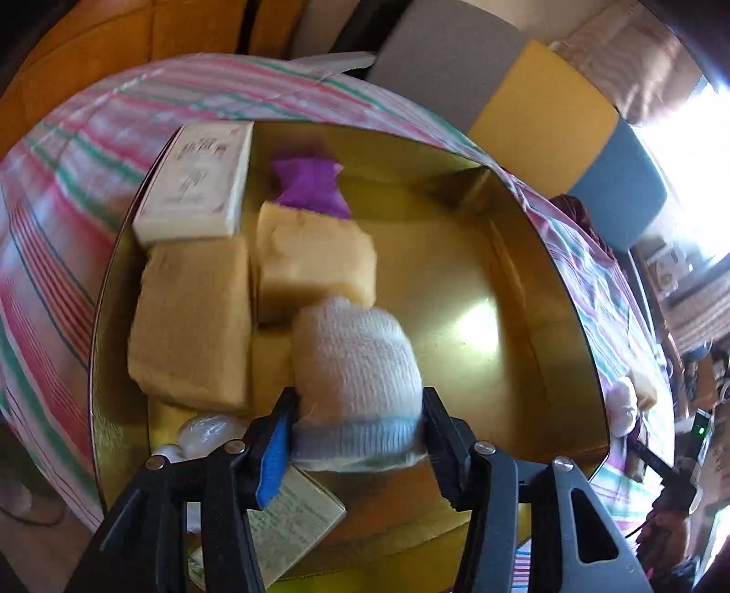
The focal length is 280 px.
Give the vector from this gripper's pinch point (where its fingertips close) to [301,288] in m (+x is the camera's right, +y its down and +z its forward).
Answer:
(-0.027, -0.049, 0.002)

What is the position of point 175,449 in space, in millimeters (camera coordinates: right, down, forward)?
(-73, 53, 86)

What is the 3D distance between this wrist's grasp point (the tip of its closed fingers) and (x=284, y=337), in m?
0.05

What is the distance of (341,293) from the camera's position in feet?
0.46

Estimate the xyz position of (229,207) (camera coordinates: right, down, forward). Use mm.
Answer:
(-61, -53, 115)

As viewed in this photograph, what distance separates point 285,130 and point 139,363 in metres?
0.18

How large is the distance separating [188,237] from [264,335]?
2.58 inches

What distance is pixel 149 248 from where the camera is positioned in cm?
10.8

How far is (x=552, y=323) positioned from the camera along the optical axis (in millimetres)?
188

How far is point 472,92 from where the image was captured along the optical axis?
1.956 feet

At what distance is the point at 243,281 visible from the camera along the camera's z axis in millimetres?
114

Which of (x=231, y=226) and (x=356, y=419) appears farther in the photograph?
(x=231, y=226)

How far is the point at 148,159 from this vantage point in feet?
0.57

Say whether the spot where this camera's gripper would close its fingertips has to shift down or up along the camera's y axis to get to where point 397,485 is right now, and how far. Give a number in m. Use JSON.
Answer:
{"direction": "down", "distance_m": 0.057}

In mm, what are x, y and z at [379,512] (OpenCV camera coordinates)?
(11, 104, 124)

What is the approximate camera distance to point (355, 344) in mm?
107

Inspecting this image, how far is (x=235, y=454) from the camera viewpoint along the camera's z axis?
0.07m

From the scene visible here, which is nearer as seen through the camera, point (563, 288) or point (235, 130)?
point (235, 130)

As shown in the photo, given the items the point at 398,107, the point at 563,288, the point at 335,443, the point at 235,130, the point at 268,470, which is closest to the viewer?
the point at 268,470

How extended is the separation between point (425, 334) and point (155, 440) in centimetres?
17.1

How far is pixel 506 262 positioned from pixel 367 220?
0.439 ft

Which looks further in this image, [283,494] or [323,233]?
[323,233]

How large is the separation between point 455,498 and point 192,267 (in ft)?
0.43

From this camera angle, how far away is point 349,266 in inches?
5.80

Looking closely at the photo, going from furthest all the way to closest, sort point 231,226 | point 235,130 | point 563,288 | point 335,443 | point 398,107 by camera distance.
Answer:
point 398,107 > point 563,288 > point 235,130 > point 231,226 > point 335,443

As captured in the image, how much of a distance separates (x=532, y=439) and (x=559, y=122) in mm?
929

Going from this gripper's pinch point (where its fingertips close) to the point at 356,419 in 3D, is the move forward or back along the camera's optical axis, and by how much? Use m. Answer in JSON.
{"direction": "back", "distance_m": 0.039}
